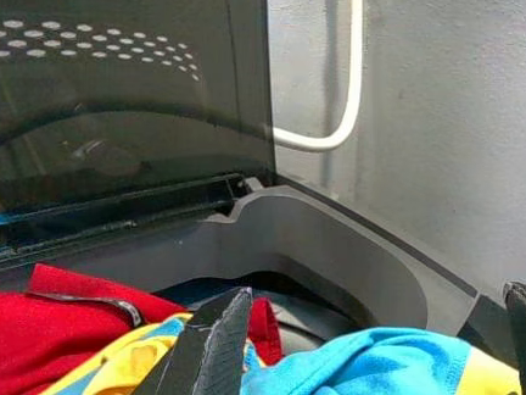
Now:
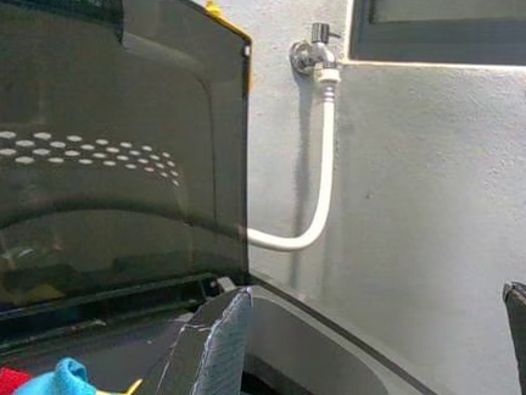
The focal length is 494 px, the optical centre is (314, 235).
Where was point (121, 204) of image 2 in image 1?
[141, 101]
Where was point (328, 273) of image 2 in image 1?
[360, 179]
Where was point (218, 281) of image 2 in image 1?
[245, 181]
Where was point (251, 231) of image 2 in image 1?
[278, 130]
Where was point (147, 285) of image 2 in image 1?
[175, 186]
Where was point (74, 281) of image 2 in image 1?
[102, 181]
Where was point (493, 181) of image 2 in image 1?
out of view
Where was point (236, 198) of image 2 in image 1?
[261, 93]
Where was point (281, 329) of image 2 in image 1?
[312, 228]
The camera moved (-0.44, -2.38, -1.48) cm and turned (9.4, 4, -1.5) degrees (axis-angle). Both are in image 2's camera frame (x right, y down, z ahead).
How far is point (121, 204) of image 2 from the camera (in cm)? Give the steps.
In image 1: (141, 101)
Lens distortion: small
With the camera's turn undone = (141, 101) rotated by (-9.4, -4, 1.5) degrees = (110, 178)
Parallax in y = 178 - 204 = -26 px
Pixels from centre = 178 - 235 = -57 px
Depth = (focal length * move down - pixels from centre * move ahead) / parallax = (494 * (-2.38) - (-57) * (-1.48)) / (-26) = (-1175.72 - 84.36) / (-26) = -1260.08 / (-26) = 48.5 cm
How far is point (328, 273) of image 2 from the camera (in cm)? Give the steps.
In image 1: (360, 179)
Lens distortion: small
With the camera's turn undone = (360, 179) rotated by (-9.4, -4, 1.5) degrees = (326, 261)
Parallax in y = 261 - 273 = -12 px
Pixels from centre = 261 - 235 = 26 px
Depth = (focal length * move down - pixels from centre * move ahead) / parallax = (494 * (-2.38) - 26 * (-1.48)) / (-12) = (-1175.72 - (-38.48)) / (-12) = -1137.24 / (-12) = 94.8 cm
